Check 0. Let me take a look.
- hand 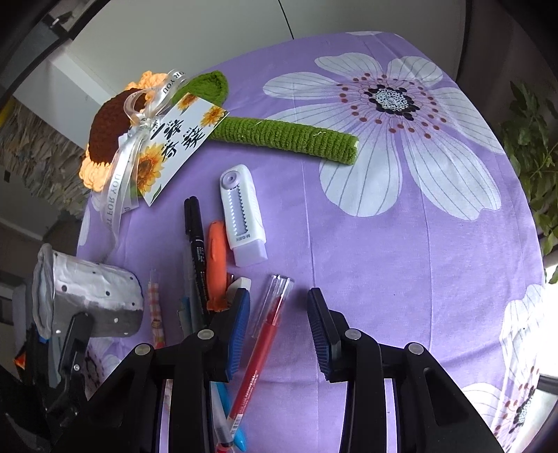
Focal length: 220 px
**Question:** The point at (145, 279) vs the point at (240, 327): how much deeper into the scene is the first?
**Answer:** 8.3 cm

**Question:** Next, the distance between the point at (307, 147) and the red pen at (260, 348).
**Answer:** 13.7 cm

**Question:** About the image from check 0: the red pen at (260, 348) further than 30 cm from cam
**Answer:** no

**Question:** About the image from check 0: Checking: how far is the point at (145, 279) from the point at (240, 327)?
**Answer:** 13.5 cm

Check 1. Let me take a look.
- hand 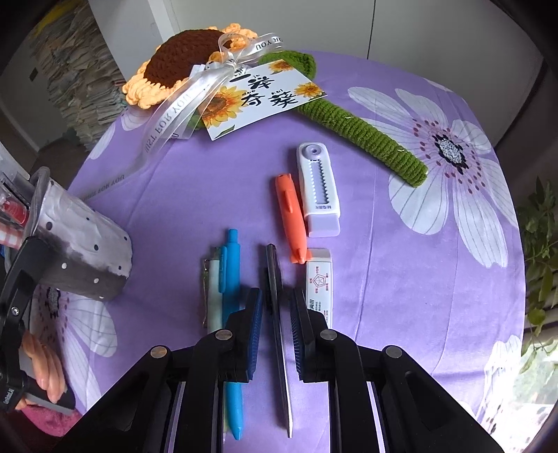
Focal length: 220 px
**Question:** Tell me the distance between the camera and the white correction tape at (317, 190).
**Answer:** 14.0 cm

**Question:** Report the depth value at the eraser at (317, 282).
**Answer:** 12.0 cm

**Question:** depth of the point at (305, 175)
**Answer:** 14.3 cm

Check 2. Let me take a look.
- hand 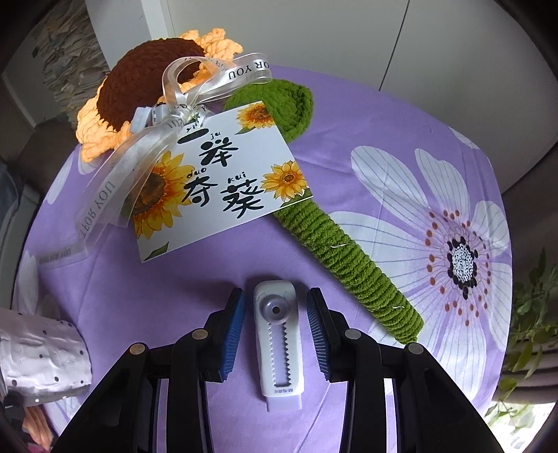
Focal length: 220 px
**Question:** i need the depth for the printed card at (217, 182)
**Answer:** 12.0 cm

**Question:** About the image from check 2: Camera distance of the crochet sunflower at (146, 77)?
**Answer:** 12.1 cm

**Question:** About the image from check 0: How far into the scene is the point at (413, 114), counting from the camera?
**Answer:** 14.0 cm

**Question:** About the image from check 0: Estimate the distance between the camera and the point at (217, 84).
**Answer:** 21.1 cm

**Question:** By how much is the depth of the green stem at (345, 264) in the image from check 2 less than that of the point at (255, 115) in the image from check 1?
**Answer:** 4.5 cm

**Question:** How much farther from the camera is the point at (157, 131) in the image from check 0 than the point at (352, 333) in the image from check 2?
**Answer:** 10.8 cm

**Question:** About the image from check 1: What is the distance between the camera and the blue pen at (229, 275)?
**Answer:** 12.5 cm

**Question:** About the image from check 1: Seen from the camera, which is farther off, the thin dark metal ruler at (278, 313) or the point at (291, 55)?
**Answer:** the point at (291, 55)

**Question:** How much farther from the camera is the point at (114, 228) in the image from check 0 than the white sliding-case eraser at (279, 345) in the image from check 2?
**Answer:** 7.6 cm

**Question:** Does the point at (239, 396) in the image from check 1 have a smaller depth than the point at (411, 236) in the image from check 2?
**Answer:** yes

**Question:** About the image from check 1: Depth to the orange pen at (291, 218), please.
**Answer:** 13.2 cm

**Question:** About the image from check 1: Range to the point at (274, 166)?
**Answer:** 16.5 cm

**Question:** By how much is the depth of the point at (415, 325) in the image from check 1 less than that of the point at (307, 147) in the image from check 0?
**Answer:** 2.9 cm

